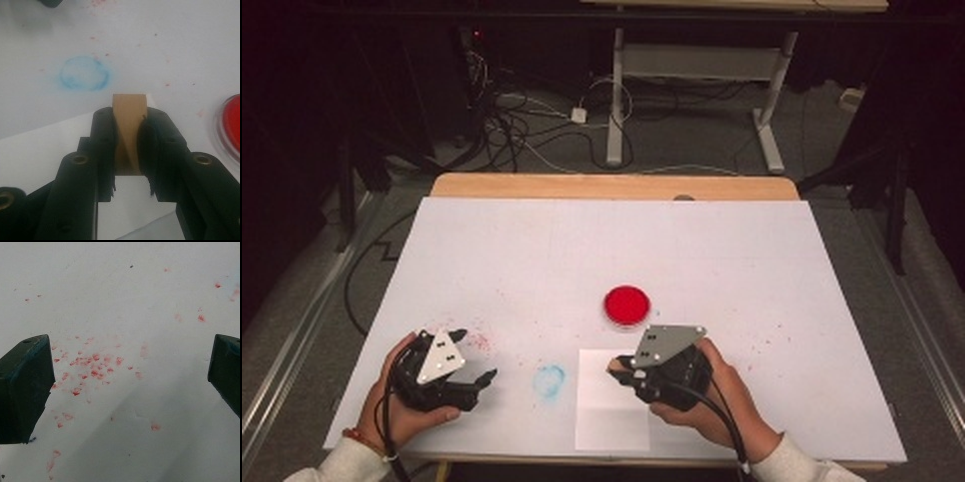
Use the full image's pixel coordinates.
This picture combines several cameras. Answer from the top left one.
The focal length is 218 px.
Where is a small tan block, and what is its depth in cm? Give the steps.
Pixel: (129, 128)
Edge pixels: (129, 94), (129, 174)
Span in the image = 174 - 94 = 80 px
Physical span: about 3.6 cm
Depth = focal length * physical span / span in the image = 218 * 3.6 / 80 = 9.8 cm
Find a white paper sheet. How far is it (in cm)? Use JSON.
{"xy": [34, 154], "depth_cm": 17.5}
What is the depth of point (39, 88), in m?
0.21
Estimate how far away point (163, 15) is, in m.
0.28
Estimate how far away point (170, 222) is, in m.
0.16
